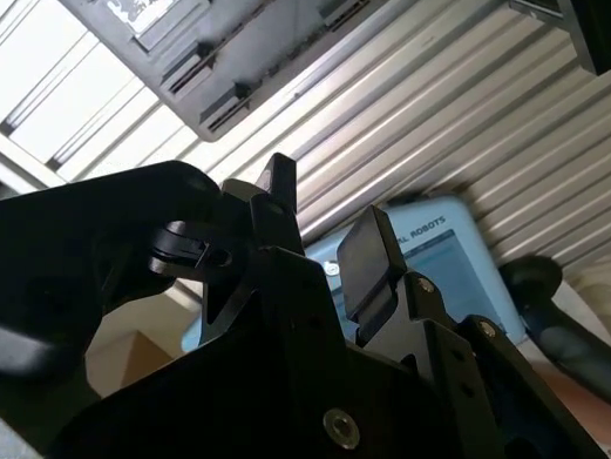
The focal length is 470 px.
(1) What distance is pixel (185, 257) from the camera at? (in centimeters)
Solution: The distance between the lens and pixel (185, 257) is 10.5 centimeters.
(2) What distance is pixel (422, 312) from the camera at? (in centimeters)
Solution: The distance between the lens and pixel (422, 312) is 10.7 centimeters.
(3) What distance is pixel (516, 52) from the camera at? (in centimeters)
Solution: The distance between the lens and pixel (516, 52) is 33.6 centimeters.
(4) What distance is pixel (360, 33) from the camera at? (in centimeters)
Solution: The distance between the lens and pixel (360, 33) is 31.9 centimeters.
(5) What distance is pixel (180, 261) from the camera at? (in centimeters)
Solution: The distance between the lens and pixel (180, 261) is 10.5 centimeters.
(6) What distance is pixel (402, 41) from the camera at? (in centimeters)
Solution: The distance between the lens and pixel (402, 41) is 32.4 centimeters.
